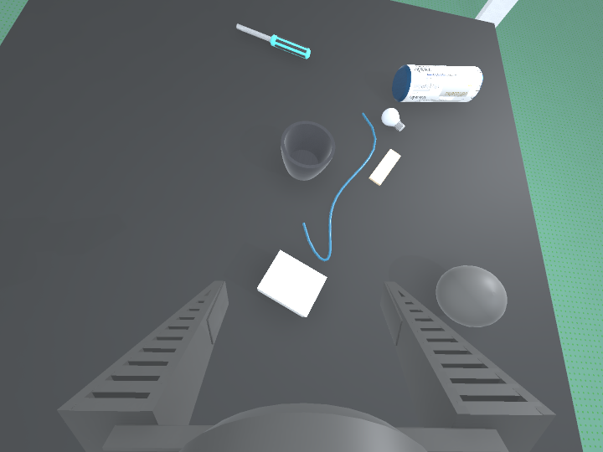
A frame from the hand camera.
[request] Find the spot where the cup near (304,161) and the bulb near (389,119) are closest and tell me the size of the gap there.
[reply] around 122 mm
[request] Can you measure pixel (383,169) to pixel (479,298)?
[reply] around 211 mm
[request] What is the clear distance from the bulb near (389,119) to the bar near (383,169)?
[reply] around 32 mm
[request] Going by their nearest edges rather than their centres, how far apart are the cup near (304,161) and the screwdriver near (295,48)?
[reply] around 171 mm
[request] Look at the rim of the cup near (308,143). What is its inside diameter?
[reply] around 61 mm
